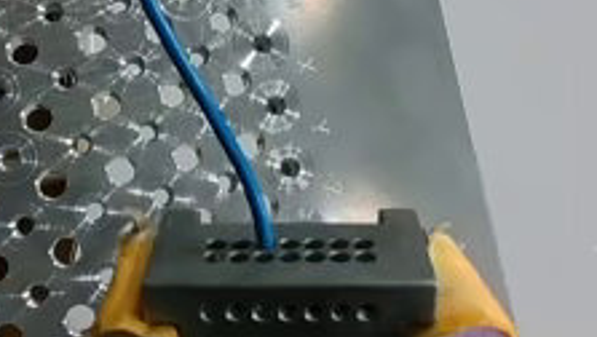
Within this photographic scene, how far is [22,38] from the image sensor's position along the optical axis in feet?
0.765

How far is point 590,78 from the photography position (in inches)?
11.21

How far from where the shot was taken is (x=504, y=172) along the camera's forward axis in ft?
0.903

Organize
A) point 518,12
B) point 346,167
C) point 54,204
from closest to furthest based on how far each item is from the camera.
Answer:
point 54,204 → point 346,167 → point 518,12

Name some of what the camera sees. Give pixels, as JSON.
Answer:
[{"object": "connector", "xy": [287, 260]}]

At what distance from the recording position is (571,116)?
28.2 centimetres

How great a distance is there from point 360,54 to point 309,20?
20 mm

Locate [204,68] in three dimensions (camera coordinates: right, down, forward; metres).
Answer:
(-0.029, -0.031, 0.245)

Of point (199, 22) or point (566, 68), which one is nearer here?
point (199, 22)

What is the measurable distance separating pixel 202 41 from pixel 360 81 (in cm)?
5.2

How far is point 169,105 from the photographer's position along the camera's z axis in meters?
0.242

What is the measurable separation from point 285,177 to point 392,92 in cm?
4.5

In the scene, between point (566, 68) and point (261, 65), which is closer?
point (261, 65)

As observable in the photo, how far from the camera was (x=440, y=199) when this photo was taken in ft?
0.852

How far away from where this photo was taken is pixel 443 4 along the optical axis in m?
0.271

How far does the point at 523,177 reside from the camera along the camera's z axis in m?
0.277

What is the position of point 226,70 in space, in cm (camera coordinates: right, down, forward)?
(-2.2, -3.0, 24.6)

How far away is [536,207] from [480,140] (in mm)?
31
